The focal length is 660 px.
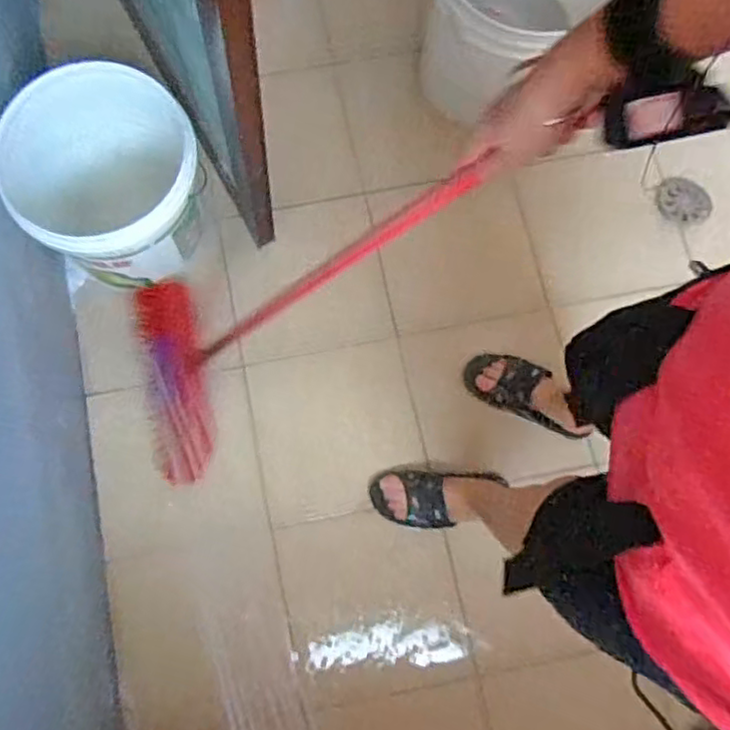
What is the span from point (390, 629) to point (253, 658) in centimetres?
23.9

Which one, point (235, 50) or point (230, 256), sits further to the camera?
point (230, 256)

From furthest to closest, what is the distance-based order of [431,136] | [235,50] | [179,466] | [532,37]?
[431,136] > [179,466] > [532,37] > [235,50]

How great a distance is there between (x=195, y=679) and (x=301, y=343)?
0.603 metres

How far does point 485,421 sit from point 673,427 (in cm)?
94.9

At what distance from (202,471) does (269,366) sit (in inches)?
8.88

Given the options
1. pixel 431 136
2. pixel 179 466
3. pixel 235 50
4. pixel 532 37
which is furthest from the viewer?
pixel 431 136

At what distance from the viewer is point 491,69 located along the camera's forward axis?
4.675ft

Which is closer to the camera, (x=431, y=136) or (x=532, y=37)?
(x=532, y=37)

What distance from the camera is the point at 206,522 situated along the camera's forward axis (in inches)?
46.11

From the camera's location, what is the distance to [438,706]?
1.135 meters

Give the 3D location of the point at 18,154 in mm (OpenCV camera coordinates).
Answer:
(-568, -345, 1013)

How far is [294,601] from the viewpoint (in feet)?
3.861

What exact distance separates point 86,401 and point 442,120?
95.6 centimetres

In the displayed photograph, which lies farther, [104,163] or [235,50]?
[104,163]

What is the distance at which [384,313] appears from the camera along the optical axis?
1.274 metres

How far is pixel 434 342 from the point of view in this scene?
1.290 meters

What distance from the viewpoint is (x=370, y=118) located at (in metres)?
1.427

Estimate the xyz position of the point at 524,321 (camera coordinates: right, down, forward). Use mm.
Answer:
(299, -86, 1299)

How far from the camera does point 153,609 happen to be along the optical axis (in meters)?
1.141

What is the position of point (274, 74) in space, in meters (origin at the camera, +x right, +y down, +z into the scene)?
(-0.189, -0.605, 1.325)

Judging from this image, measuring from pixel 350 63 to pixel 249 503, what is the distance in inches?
36.03

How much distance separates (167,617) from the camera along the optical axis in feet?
3.752
